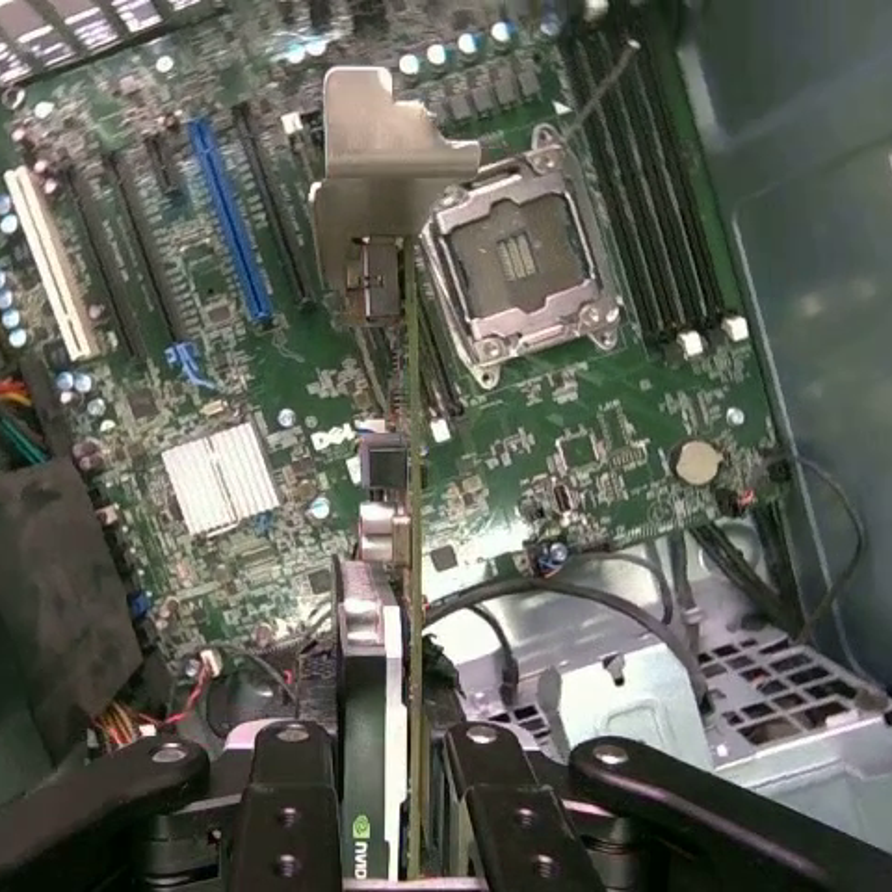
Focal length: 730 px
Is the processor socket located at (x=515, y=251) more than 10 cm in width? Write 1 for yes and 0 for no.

0

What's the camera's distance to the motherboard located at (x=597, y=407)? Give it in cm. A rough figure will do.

33 cm

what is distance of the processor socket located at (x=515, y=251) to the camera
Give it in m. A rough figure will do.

0.32 m

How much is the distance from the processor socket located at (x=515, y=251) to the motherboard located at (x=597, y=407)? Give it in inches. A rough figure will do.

3 in

